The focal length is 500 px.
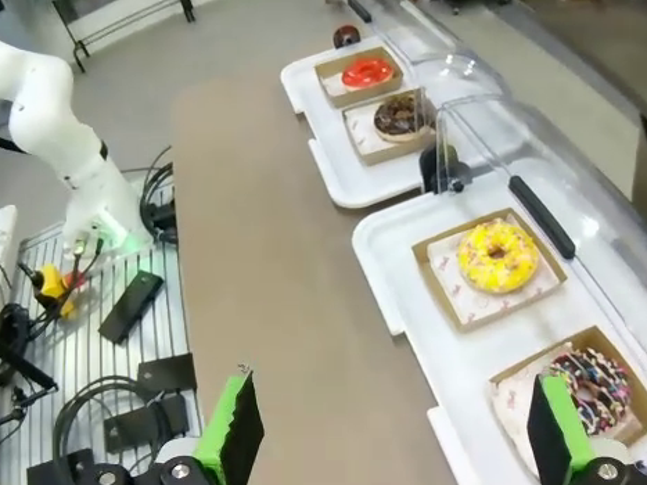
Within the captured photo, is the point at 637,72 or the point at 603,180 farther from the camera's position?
the point at 637,72

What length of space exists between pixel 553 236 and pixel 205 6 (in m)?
4.046

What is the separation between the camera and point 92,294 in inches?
37.19

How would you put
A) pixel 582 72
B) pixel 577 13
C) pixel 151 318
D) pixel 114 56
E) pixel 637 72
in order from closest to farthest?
pixel 637 72, pixel 577 13, pixel 151 318, pixel 582 72, pixel 114 56

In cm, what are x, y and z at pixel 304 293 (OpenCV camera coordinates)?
(-2.5, 6.4, 63.9)

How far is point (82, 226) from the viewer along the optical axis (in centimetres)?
95.5

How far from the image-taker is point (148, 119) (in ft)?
8.804

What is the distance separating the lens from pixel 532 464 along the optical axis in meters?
0.418

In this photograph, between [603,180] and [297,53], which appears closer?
[603,180]

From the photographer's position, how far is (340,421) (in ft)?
1.695

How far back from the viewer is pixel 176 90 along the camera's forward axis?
9.289ft

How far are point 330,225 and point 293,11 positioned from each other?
293.9 centimetres

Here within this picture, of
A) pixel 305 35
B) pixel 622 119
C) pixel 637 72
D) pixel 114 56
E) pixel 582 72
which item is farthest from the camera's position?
pixel 114 56

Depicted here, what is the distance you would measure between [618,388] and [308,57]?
0.884m

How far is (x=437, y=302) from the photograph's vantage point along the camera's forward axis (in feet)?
1.879

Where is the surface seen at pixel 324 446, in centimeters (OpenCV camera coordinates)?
(-0.1, 21.5, 50.2)

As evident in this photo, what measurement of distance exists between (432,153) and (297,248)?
0.225 meters

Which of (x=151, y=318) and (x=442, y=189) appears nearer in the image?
(x=442, y=189)

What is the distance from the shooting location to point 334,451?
0.496m

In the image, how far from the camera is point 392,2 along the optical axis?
2.439 feet

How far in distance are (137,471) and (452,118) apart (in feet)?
2.157

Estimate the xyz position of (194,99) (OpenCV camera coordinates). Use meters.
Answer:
(-0.286, -0.313, 1.051)
